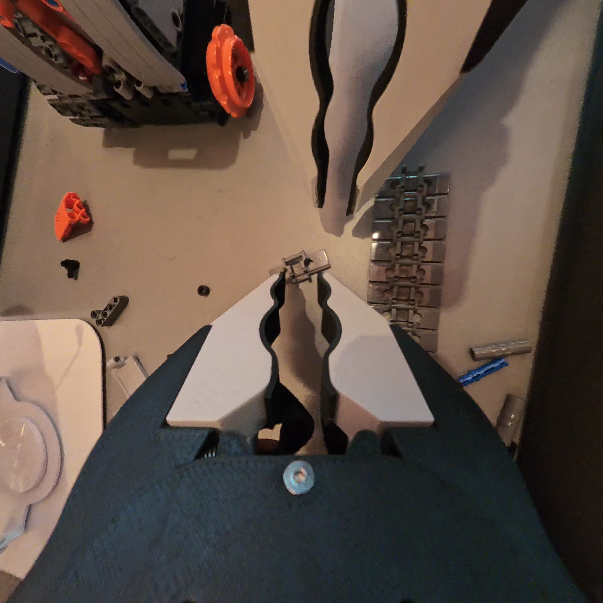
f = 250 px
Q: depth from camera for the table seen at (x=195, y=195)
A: I'd estimate 183mm.
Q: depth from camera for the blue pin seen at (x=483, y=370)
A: I'd estimate 128mm.
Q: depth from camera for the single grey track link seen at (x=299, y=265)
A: I'd estimate 157mm.
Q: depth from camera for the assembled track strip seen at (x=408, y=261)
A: I'd estimate 138mm.
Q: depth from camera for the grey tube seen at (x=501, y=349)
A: I'd estimate 124mm.
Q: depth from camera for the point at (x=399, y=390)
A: I'd estimate 70mm.
